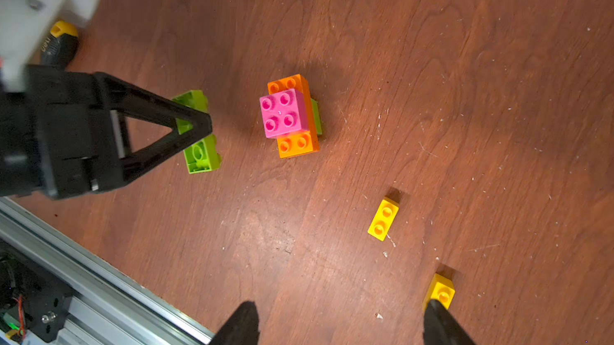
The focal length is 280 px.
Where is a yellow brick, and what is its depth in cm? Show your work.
Pixel: (387, 211)
Endpoints: (375, 237), (392, 201)
Apparent size = sqrt((392 - 375)^2 + (237 - 201)^2) = 40 px
Actual size: about 3.2 cm
Depth = focal length * actual size / apparent size = 280 * 3.2 / 40 = 22.4 cm
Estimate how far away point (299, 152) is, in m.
0.24
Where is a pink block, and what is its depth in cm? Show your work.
Pixel: (282, 106)
Endpoints: (262, 118), (305, 108)
Apparent size = sqrt((305 - 262)^2 + (118 - 108)^2) = 44 px
Actual size: about 3.6 cm
Depth = focal length * actual size / apparent size = 280 * 3.6 / 44 = 22.9 cm
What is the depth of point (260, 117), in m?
0.29
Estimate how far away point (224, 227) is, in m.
0.30
